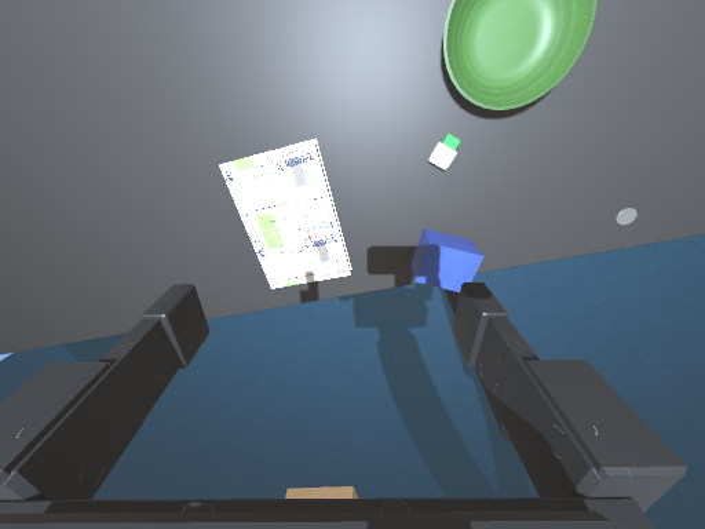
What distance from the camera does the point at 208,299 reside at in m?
0.44

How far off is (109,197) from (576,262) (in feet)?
5.39

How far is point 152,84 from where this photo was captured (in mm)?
312

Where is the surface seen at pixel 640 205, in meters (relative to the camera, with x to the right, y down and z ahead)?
(0.338, -0.069, 0.323)

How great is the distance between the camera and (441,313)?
57.84 inches

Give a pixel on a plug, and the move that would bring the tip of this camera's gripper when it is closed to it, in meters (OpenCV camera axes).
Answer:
(445, 152), offset (0.113, -0.143, 0.188)

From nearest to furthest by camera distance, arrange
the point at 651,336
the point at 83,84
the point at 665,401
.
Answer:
the point at 83,84 → the point at 651,336 → the point at 665,401

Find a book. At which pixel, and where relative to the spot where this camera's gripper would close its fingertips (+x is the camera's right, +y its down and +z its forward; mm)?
(289, 214), offset (-69, -82, 231)

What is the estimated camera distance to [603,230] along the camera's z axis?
34.0 centimetres

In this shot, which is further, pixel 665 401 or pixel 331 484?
pixel 331 484

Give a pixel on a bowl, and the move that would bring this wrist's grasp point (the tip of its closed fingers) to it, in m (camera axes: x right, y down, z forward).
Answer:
(514, 47), offset (0.166, -0.228, 0.149)

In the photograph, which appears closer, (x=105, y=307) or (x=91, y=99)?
(x=91, y=99)

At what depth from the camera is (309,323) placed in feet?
5.17

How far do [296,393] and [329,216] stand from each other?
5.916 feet

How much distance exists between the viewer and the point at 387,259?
1.256 feet

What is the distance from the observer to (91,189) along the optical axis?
375 mm

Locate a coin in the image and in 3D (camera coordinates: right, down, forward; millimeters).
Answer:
[625, 216], at (325, -57, 328)

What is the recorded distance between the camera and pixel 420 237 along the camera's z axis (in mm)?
361

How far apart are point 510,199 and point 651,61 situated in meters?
0.17

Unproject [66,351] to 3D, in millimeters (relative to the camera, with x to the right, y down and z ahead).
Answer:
(-1939, 593, 1872)

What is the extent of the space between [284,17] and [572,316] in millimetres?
1718

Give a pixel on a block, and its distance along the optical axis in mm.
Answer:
(445,261), 321 mm
